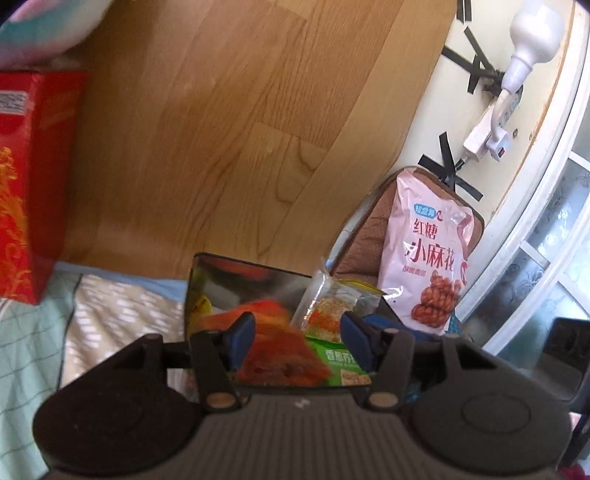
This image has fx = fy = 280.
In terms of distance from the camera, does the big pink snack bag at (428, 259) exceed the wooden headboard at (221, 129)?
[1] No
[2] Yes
2
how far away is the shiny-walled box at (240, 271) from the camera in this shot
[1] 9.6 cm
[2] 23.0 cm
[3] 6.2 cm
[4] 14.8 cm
2
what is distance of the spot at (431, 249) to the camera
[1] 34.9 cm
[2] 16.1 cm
1
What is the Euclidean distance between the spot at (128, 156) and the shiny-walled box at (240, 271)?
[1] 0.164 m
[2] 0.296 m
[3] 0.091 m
1
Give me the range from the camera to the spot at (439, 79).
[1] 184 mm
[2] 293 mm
2
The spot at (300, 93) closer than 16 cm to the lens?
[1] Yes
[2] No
2
